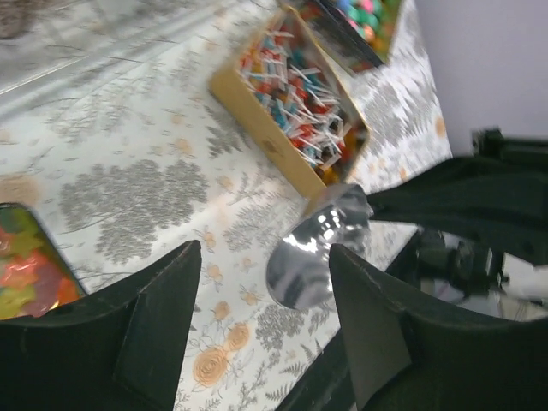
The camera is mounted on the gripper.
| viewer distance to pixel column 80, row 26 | 26.9 cm |
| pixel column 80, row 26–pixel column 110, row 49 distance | 2.6 cm |
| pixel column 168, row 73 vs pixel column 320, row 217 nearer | Pixel column 320, row 217 |
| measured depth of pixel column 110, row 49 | 28.4 cm |
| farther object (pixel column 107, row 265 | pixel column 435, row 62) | Pixel column 435, row 62 |
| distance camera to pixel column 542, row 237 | 17.4 cm |
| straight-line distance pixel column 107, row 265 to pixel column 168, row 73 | 18.3 cm |
